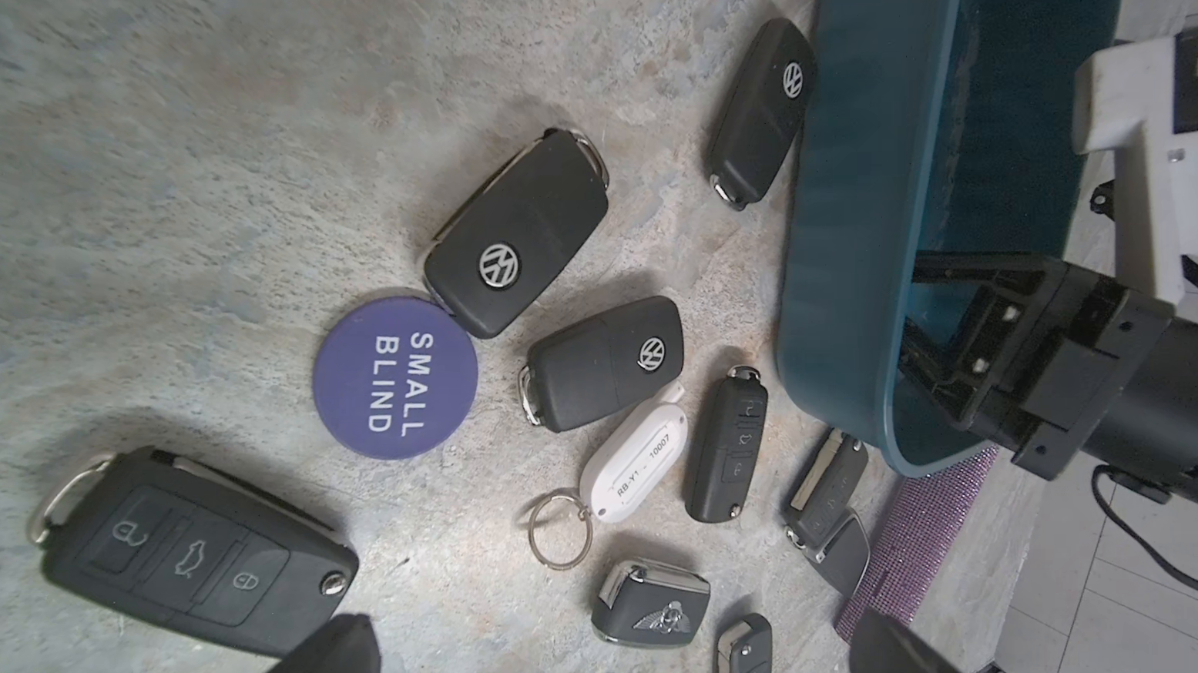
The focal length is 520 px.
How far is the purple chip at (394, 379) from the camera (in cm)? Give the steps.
Real span ≈ 4.6 cm
Opposite edges: (338, 323), (450, 434)
Apparent span = √((450 − 338)² + (434 − 323)²) = 158 px
Depth = focal length × real span ÷ apparent span = 520 × 4.6 ÷ 158 = 15.1 cm
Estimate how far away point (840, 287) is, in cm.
21.6
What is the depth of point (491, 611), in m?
0.193
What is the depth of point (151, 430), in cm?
12.7
